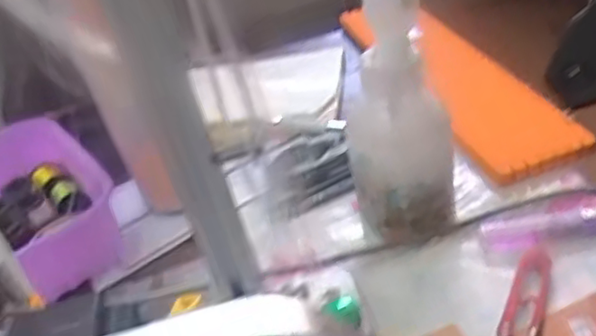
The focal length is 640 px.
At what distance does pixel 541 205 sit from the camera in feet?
1.369

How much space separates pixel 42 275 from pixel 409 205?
0.801 ft

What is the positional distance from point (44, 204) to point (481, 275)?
0.331m

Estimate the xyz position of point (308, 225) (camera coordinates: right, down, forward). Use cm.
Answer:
(0.8, 4.2, 46.9)

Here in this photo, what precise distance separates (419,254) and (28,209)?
0.971ft

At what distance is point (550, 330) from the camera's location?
345mm

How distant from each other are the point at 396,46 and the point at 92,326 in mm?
230

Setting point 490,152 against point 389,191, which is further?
point 490,152

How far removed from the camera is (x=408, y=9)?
37.0 cm

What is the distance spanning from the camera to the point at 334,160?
1.631 feet

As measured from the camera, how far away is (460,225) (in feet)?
1.400

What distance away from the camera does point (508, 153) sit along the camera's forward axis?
0.650 m

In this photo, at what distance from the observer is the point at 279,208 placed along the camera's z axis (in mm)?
481

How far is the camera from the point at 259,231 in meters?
0.467

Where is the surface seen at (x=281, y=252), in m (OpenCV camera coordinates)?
(-0.011, 0.059, 0.454)

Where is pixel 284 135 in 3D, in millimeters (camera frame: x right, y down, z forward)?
(-11, -28, 553)

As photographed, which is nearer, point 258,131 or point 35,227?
point 35,227

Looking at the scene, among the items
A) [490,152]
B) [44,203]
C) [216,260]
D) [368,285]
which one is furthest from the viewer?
[490,152]

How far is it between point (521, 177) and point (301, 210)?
161mm

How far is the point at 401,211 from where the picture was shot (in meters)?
0.416

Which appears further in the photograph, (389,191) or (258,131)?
(258,131)

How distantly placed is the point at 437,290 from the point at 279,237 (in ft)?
0.422

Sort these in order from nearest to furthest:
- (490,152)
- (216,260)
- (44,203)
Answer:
(216,260)
(44,203)
(490,152)
